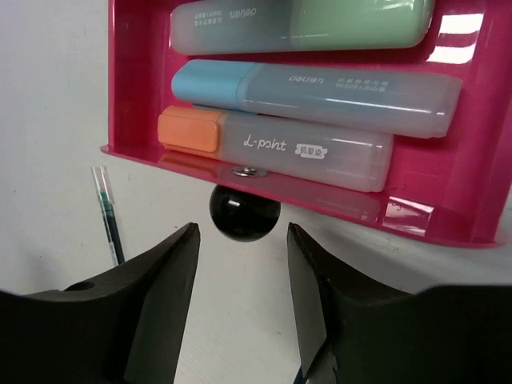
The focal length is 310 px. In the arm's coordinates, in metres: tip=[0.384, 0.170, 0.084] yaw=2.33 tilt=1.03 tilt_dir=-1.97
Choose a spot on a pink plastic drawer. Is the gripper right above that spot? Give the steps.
Pink plastic drawer: at (443, 196)
Spot straight below the gripper: (242, 231)
Offset right in the image ≈ 0.082 m
Offset up in the image ≈ 0.017 m
Image right, in the arm's axes = (cos(yaw), sin(yaw)) = (cos(2.33), sin(2.33)) = (-0.688, 0.725)
Image up, in the arm's axes = (-sin(yaw), cos(yaw)) = (-0.725, -0.688)
Move = offset right × image right + offset up × image up = 0.082 × (-0.688, 0.725) + 0.017 × (-0.725, -0.688) = (-0.069, 0.048) m
Goal = tip + move = (0.384, 0.170) + (-0.069, 0.048) = (0.315, 0.218) m
Distance to move = √((-0.069)² + 0.048²) = 0.084 m
Lined up (within 0.02 m)? 0.084 ≥ 0.02, so no
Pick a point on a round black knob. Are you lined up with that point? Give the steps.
Round black knob: at (244, 216)
Spot straight below the gripper: (242, 231)
Offset right in the image ≈ 0.015 m
Offset up in the image ≈ 0.008 m
Image right, in the arm's axes = (cos(yaw), sin(yaw)) = (cos(2.33), sin(2.33)) = (-0.688, 0.725)
Image up, in the arm's axes = (-sin(yaw), cos(yaw)) = (-0.725, -0.688)
Move = offset right × image right + offset up × image up = 0.015 × (-0.688, 0.725) + 0.008 × (-0.725, -0.688) = (-0.016, 0.005) m
Goal = tip + move = (0.384, 0.170) + (-0.016, 0.005) = (0.368, 0.175) m
Distance to move = √((-0.016)² + 0.005²) = 0.017 m
Lined up (within 0.02 m)? 0.017 < 0.02, so yes
